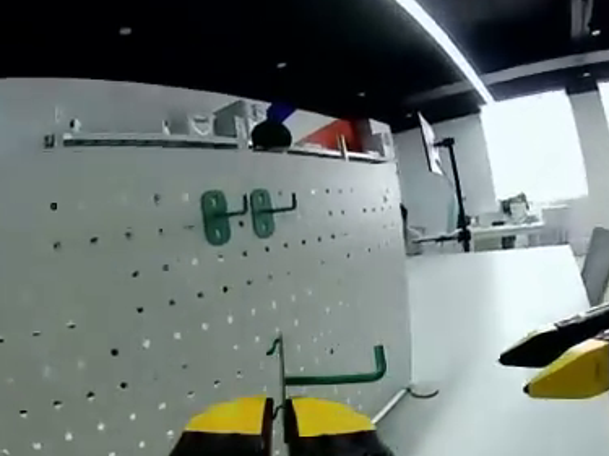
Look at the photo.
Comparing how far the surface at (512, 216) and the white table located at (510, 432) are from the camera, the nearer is the white table located at (510, 432).
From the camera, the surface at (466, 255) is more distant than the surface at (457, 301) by 0.84 m.
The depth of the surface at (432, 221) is 4.96 m.
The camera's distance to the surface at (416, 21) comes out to 2.41 m.
